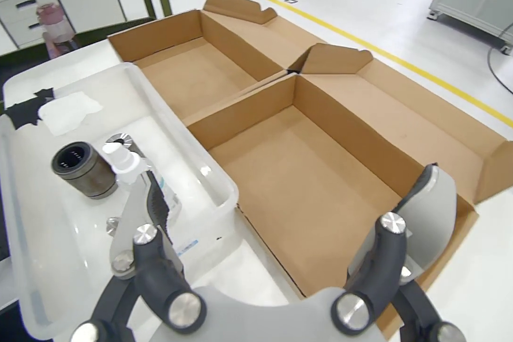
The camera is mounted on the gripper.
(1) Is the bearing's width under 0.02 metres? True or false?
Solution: False.
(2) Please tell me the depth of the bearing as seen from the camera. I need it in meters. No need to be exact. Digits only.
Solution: 0.27
